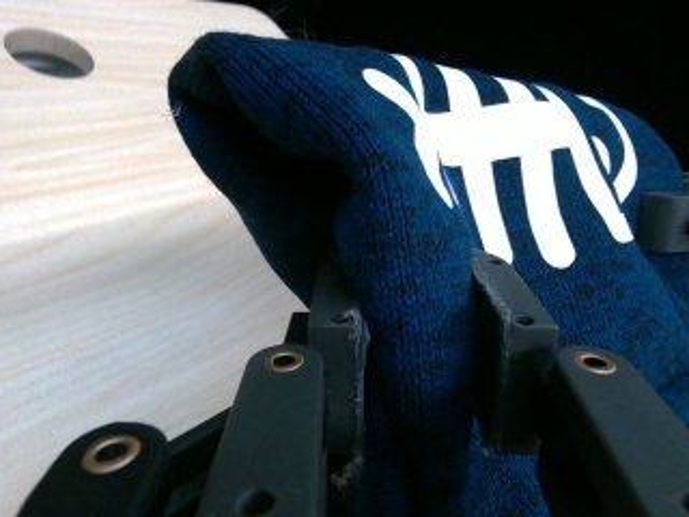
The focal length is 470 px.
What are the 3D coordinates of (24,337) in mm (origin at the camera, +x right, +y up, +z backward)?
(-141, -35, -213)

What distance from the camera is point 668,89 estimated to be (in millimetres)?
969

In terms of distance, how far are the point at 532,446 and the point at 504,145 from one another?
0.078m

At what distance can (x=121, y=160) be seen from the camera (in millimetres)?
299

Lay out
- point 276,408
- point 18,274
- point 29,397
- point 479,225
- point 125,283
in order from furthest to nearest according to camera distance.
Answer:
point 125,283, point 18,274, point 29,397, point 479,225, point 276,408

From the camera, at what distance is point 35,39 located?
1.094 feet

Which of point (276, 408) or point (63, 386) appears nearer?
point (276, 408)

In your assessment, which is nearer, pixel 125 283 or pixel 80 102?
pixel 125 283

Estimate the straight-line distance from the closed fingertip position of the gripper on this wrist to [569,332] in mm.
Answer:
47

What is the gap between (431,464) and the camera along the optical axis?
80 mm

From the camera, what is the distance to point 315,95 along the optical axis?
3.21 inches

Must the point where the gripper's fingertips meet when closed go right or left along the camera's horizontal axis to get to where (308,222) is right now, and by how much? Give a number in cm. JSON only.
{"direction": "left", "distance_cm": 2.3}

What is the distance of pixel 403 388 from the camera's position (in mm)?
80

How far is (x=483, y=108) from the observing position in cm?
12.1

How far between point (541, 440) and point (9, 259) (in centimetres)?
24.9

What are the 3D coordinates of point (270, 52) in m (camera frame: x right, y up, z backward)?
(-0.013, 0.038, -0.086)

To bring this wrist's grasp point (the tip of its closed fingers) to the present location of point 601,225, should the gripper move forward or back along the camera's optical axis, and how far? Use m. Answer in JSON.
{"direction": "forward", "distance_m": 0.030}

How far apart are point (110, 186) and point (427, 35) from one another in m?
1.201

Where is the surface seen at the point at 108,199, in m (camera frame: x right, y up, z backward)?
(-0.136, 0.034, -0.277)

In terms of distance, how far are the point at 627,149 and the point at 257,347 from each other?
8.10 inches

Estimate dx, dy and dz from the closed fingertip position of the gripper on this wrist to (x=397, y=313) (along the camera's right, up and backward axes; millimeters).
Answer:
(-7, -2, 33)

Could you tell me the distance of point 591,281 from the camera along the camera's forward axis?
0.132 m

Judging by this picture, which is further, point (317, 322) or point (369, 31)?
point (369, 31)

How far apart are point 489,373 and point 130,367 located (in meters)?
0.197

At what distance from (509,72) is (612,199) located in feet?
3.778

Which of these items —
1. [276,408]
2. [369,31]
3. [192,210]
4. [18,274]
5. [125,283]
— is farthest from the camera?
[369,31]

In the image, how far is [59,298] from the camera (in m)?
0.230
